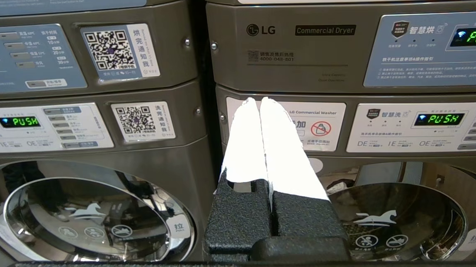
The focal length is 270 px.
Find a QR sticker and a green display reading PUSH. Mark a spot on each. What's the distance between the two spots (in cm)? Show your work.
QR sticker: pixel (109, 44), depth ≈ 40.8 cm
Green display reading PUSH: pixel (11, 122), depth ≈ 49.0 cm
Offset across the image ≈ 24.9 cm
Depth offset = 49.0 − 40.8 = 8.2 cm
Total distance = √(offset across the image² + depth offset²) = √(24.9² + 8.2²) = 26.2 cm
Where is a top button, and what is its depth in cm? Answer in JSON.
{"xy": [8, 35], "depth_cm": 38.7}
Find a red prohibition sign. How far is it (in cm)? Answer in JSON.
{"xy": [321, 128], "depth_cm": 46.9}
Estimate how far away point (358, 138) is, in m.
0.478
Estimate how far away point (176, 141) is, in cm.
54.1
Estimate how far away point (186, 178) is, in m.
0.611
